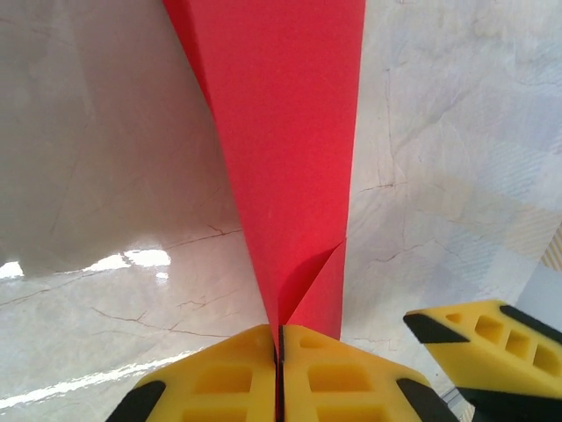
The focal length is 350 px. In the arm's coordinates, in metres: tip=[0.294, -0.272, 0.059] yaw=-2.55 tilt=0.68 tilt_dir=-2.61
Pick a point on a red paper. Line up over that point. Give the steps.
Red paper: at (276, 63)
Where the gripper would land: (203, 269)
Offset right in the image ≈ 0.029 m
Offset up in the image ≈ 0.065 m
Image right, in the arm's axes = (cos(yaw), sin(yaw)) = (cos(-2.55), sin(-2.55)) = (-0.830, -0.558)
Image up, in the arm's axes = (-sin(yaw), cos(yaw)) = (0.558, -0.830)
Move = offset right · image right + offset up · image up = 0.029 · (-0.830, -0.558) + 0.065 · (0.558, -0.830) = (0.012, -0.070) m
Goal = tip + move = (0.294, -0.272) + (0.012, -0.070) = (0.306, -0.342) m
Length of the move = √(0.012² + (-0.070)²) = 0.071 m
Lined up already (within 0.02 m)? 0.071 ≥ 0.02, so no
